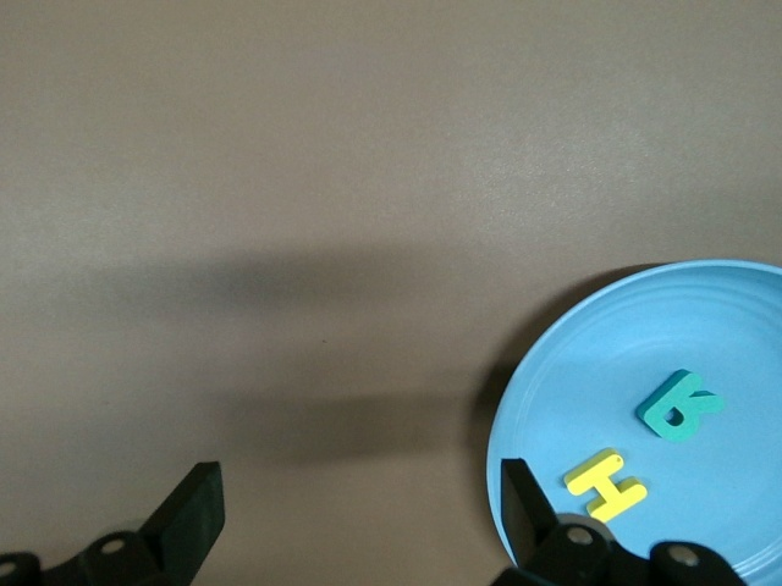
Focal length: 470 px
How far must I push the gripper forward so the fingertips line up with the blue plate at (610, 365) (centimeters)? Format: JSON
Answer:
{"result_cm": 7.3}
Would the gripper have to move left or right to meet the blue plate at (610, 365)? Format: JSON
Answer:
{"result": "right"}
